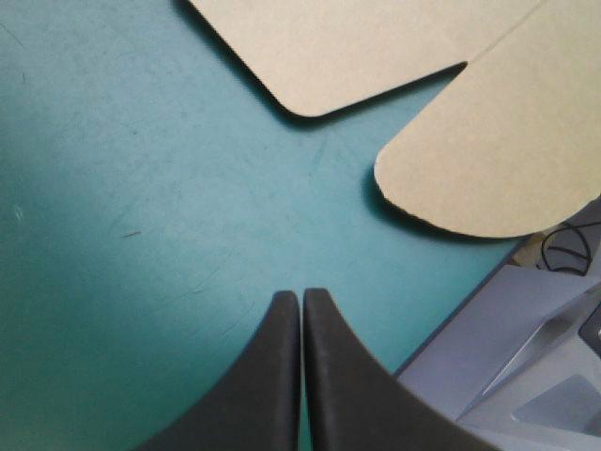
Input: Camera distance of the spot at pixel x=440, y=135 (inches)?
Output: approximately 9.8 inches
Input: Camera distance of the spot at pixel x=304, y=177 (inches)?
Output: approximately 9.3 inches
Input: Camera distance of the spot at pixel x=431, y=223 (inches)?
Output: approximately 9.1 inches
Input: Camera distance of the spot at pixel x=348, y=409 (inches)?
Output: approximately 2.7 inches
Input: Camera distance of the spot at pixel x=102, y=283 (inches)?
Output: approximately 8.3 inches
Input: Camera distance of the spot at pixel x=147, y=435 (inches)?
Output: approximately 7.7 inches
